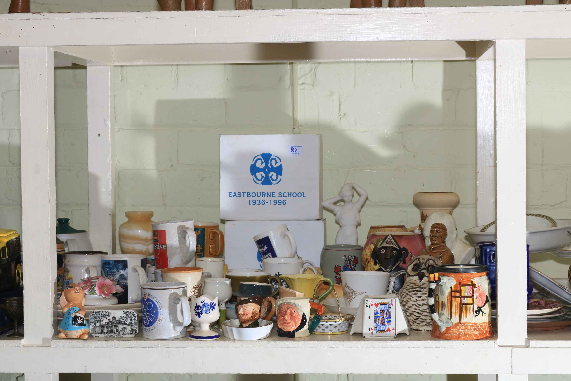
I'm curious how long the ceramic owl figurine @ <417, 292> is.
0.14 meters.

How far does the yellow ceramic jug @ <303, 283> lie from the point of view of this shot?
1.54 meters.

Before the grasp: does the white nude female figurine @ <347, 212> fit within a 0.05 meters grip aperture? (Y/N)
N.

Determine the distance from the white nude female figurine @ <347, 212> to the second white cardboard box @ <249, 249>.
0.24 meters.

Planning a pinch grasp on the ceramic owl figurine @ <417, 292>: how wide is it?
0.05 meters.

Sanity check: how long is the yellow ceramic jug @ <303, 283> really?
0.12 meters.

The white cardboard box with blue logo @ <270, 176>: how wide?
0.23 meters.

